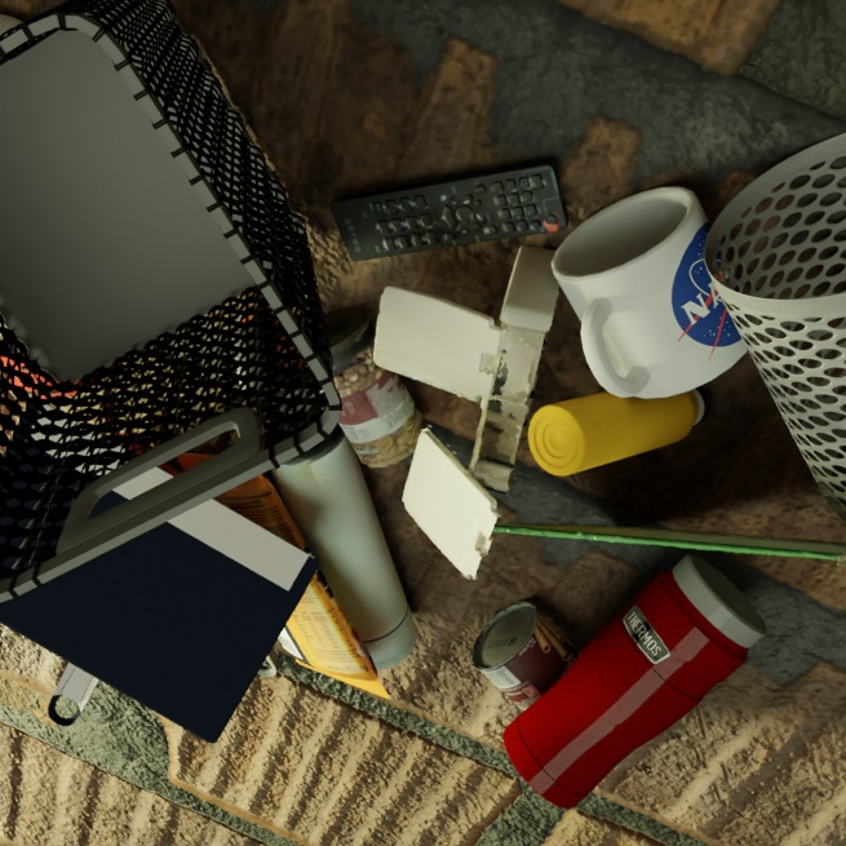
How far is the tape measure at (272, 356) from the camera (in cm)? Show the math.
Edges: (264, 314), (292, 398)
True span across the line of sight ≈ 6.4 cm
Span in pixels = √((292 - 264)² + (398 - 314)²) = 89 px
Focal length ≈ 1190 px
Distance from the camera = focal length · true span / span in pixels = 1190 · 6.4 / 89 = 85.6 cm
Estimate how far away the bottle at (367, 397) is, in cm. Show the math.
Edges: (327, 315), (401, 462)
True span across the line of sight ≈ 11.8 cm
Span in pixels = √((401 - 327)² + (462 - 315)²) = 165 px
Distance from the camera = focal length · true span / span in pixels = 1190 · 11.8 / 165 = 85.1 cm
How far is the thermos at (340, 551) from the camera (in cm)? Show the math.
Edges: (307, 452), (408, 655)
True span across the line of sight ≈ 18.1 cm
Span in pixels = √((408 - 307)² + (655 - 452)²) = 227 px
Distance from the camera = focal length · true span / span in pixels = 1190 · 18.1 / 227 = 94.9 cm
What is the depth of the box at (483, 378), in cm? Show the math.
Edges: (544, 247), (462, 576)
True span across the line of sight ≈ 20.9 cm
Span in pixels = √((544 - 462)² + (576 - 247)²) = 339 px
Distance from the camera = focal length · true span / span in pixels = 1190 · 20.9 / 339 = 73.4 cm
